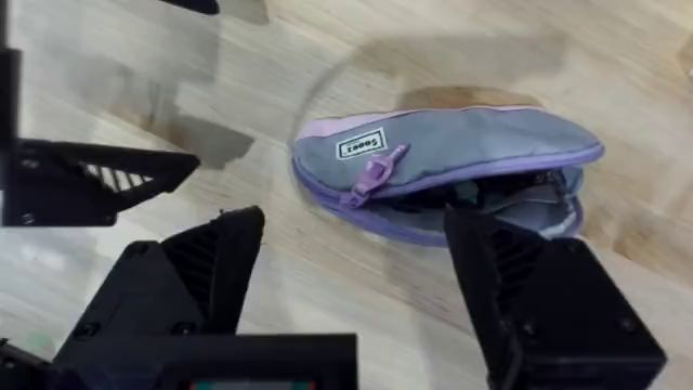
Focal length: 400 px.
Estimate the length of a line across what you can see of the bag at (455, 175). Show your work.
Physical size ≈ 20.7 cm
Edge pixels: (304, 185), (580, 168)
Apparent size = √((580 - 304)² + (185 - 168)²) = 277 px
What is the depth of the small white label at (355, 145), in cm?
31.0
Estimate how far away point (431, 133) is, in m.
0.284
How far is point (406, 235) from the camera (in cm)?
27.4
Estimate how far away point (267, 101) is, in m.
0.349
